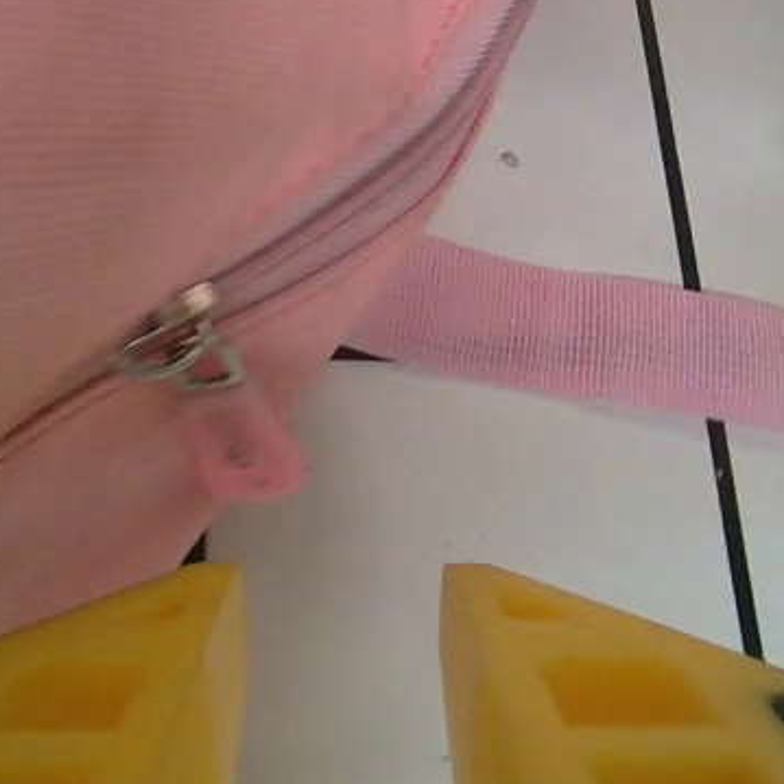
Horizontally, the flat pink strap at <643, 354> is offset from the gripper to the right.
